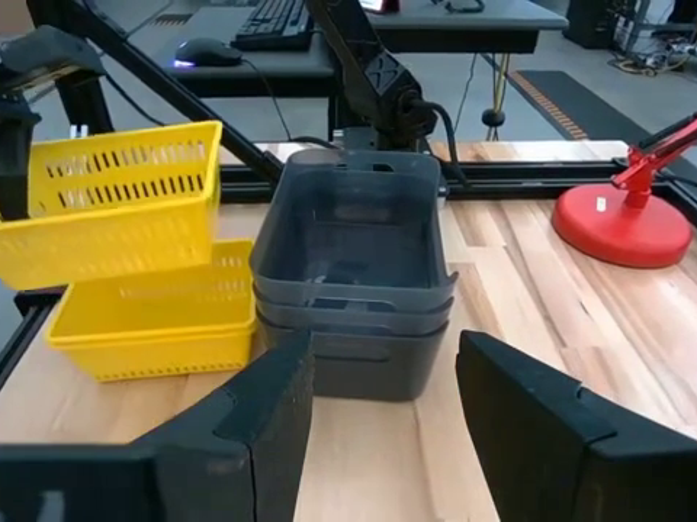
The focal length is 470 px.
the yellow basket at x=89, y=196 left-right relation to gripper: left
forward reach from the gripper tips to the yellow basket at x=89, y=196 (metres): 0.265
